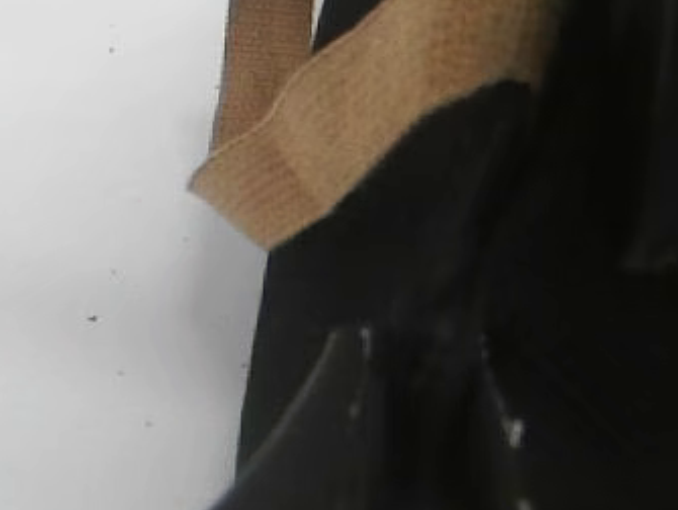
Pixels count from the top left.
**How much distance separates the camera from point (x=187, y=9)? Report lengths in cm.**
39.7

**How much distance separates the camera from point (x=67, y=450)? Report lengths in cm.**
30.3

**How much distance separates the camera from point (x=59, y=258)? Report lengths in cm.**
33.9

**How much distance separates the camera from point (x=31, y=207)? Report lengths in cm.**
35.0

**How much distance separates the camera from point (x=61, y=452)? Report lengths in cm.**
30.3

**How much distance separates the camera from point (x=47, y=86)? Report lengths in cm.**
37.9

